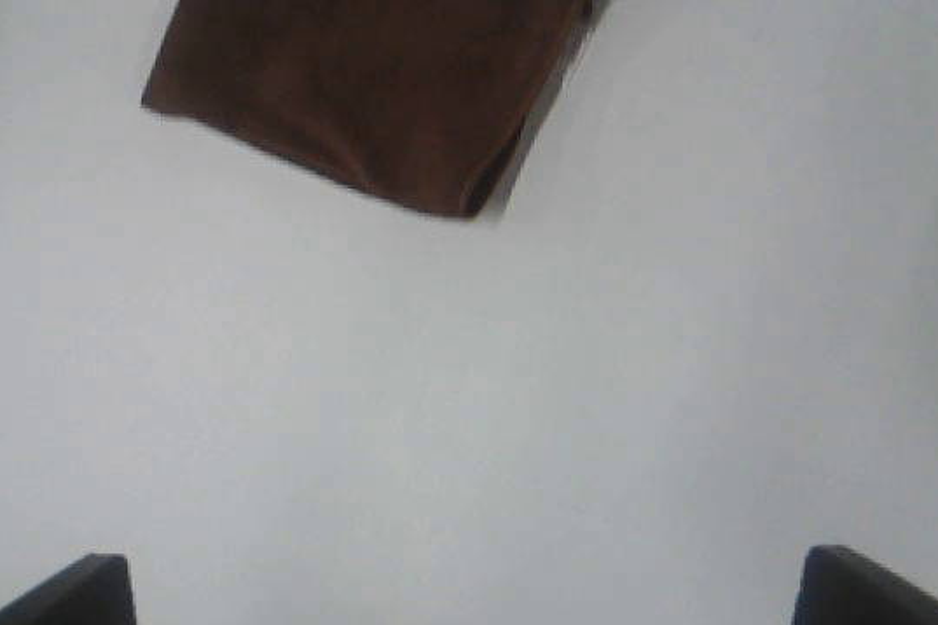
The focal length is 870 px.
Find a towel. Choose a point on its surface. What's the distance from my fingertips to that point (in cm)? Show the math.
Where the fingertips would meet: at (461, 615), depth: about 12.0 cm
Towel: at (362, 89), depth: about 37.3 cm
Forward = object depth - fingertip depth = 37.3 - 12.0 = 25.3 cm
Right of the fingertips: about -4.2 cm
Down from the fingertips: about -15.9 cm
Straight-line distance = sqrt(forward^2 + right^2 + down^2) = sqrt(25.3^2 + (-4.2)^2 + (-15.9)^2) = 30.2 cm
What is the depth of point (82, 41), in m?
0.405
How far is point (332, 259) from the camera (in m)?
0.382
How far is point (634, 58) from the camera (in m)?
0.350
